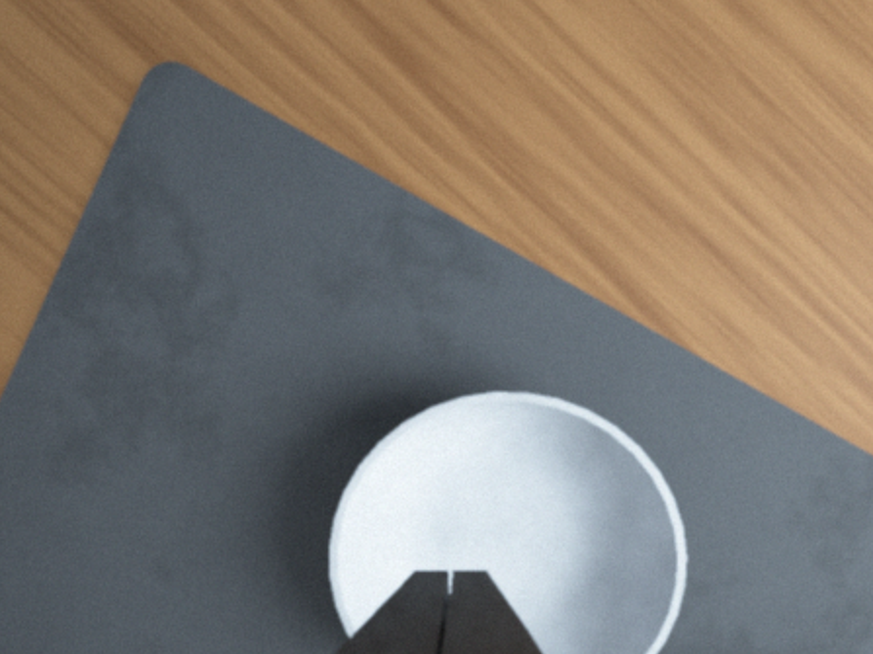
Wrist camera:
Projected onto the approach axis, the distance from the fingertips to the bowl @ (x=524, y=524) comes to 0.143m.
The along-axis distance from the fingertips to the spot at (x=225, y=157) works out to 0.142m.
Looking down the gripper's axis, the fingertips are behind the spot at (x=651, y=170) by 0.141m.
